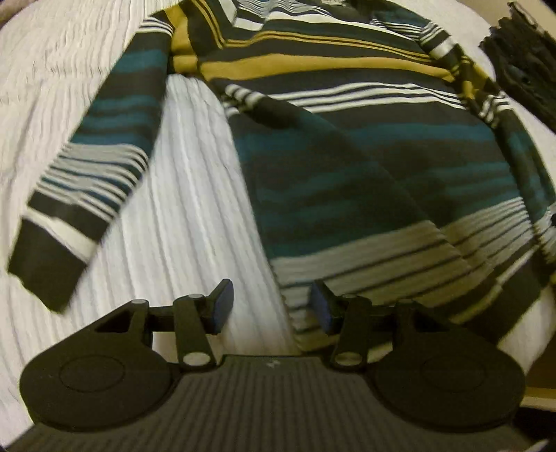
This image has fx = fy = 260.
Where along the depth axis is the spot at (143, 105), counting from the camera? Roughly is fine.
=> Roughly 19 centimetres.
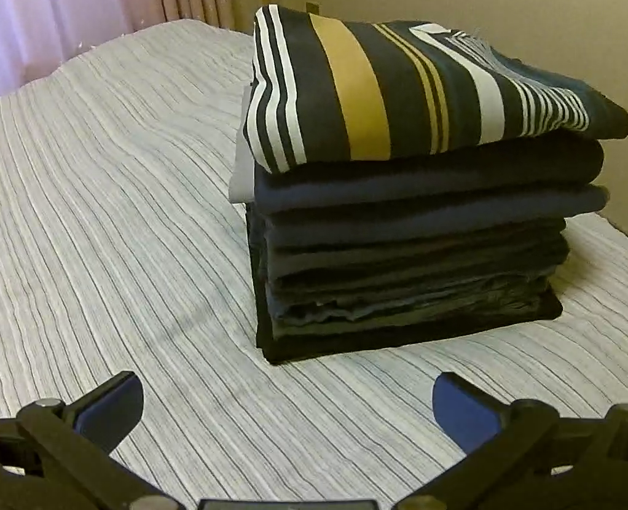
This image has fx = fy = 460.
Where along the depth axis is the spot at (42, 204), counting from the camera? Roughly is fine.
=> Roughly 62 centimetres.
